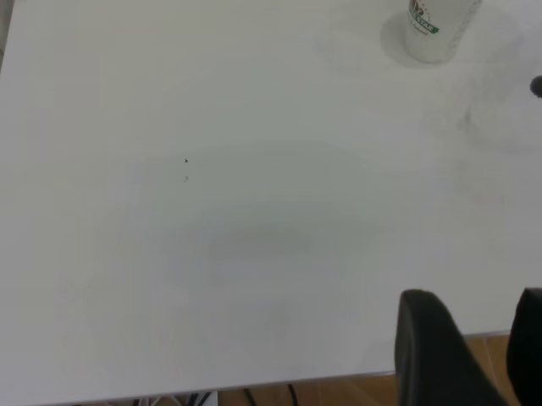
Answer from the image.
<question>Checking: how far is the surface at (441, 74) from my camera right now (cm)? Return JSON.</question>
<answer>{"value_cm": 59.1}</answer>
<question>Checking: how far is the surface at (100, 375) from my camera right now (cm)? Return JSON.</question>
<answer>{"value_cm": 46.1}</answer>
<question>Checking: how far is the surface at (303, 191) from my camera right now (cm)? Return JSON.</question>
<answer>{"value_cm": 53.3}</answer>
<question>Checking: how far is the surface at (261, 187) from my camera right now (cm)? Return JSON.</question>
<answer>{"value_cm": 53.6}</answer>
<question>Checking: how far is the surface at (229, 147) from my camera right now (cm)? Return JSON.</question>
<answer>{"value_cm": 55.9}</answer>
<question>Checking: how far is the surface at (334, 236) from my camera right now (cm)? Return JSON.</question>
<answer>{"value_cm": 51.0}</answer>
